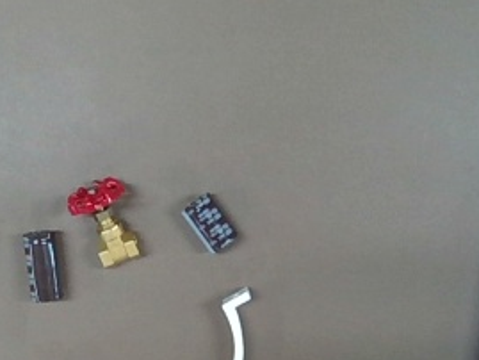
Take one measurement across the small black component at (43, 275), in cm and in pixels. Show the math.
Actual size ≈ 6.3 cm
Opposite edges: (41, 230), (45, 301)
Apparent size = √((45 − 41)² + (301 − 230)²) = 71 px
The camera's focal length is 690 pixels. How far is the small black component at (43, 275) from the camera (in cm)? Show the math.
Depth = focal length × actual size ÷ apparent size = 690 × 6.3 ÷ 71 = 61.2 cm
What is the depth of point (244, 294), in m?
0.611
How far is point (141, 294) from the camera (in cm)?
63.4
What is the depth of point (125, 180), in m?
0.619
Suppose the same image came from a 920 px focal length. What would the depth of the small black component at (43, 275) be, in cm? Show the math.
Depth = focal length × actual size ÷ apparent size = 920 × 6.3 ÷ 71 = 81.6 cm
